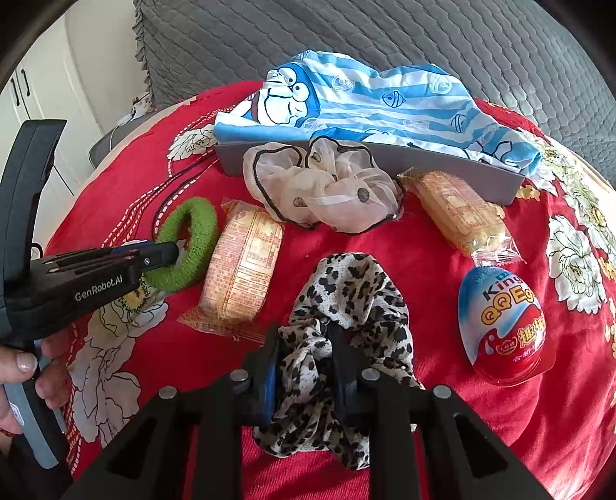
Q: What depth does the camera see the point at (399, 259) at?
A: 14.2 centimeters
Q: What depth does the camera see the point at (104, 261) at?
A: 9.9 centimeters
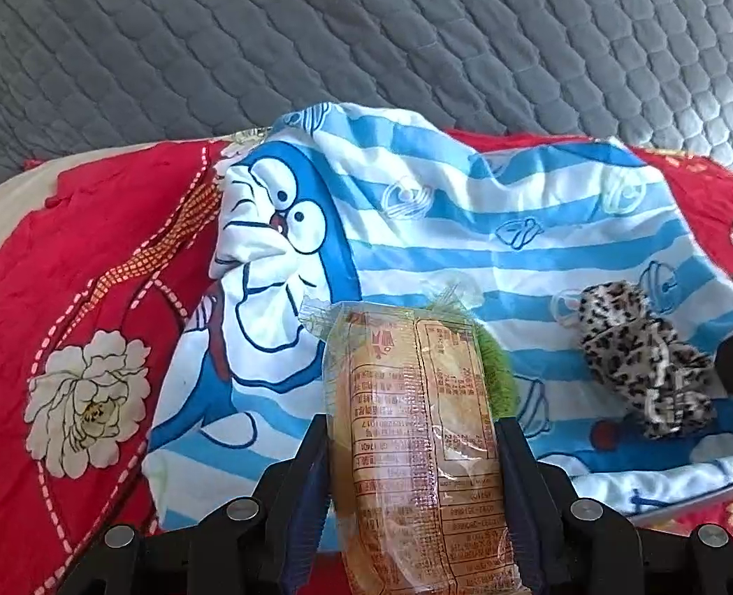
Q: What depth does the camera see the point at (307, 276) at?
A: 27.4 centimeters
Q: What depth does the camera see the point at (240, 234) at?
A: 21.9 centimeters
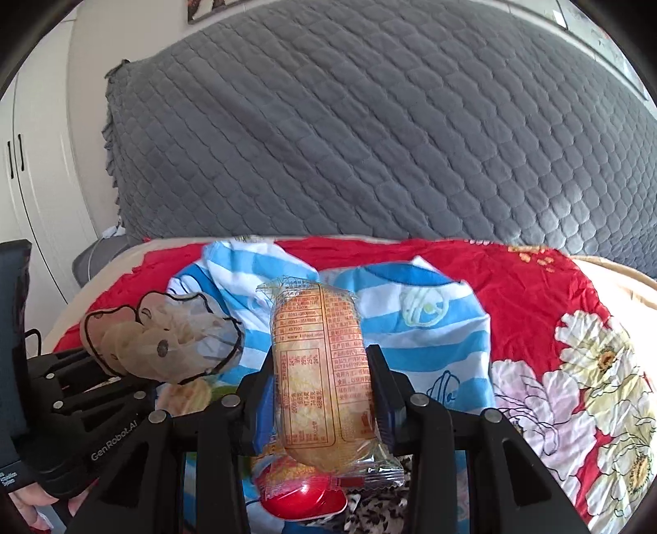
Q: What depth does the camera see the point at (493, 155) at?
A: 32.8 centimeters
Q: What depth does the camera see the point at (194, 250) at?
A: 40.5 centimeters
